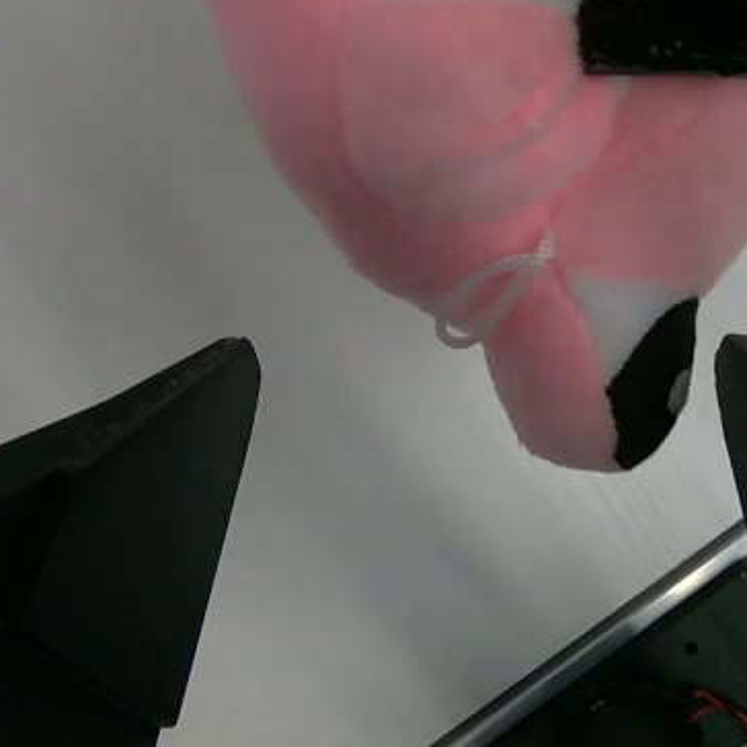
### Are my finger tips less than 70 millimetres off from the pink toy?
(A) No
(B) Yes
B

